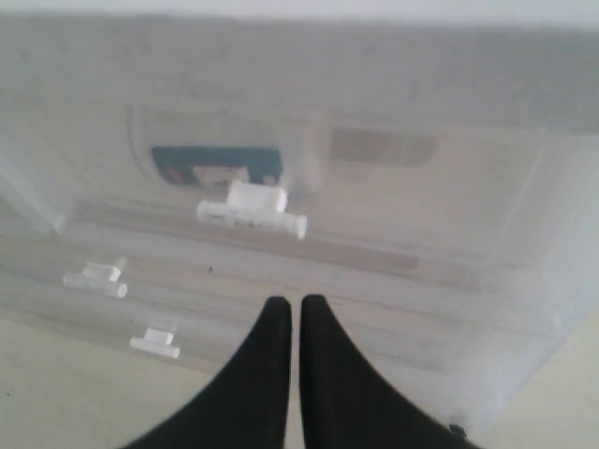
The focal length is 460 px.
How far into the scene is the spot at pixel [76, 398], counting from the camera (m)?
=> The depth is 0.280 m.
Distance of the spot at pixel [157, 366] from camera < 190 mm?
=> nope
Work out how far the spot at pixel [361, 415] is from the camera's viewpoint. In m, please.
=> Around 0.067 m.
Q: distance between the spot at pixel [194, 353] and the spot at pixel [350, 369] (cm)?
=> 22.7 cm or so.
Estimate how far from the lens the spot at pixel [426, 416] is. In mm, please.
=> 68 mm.
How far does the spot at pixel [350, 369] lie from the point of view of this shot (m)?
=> Somewhere near 0.081 m.
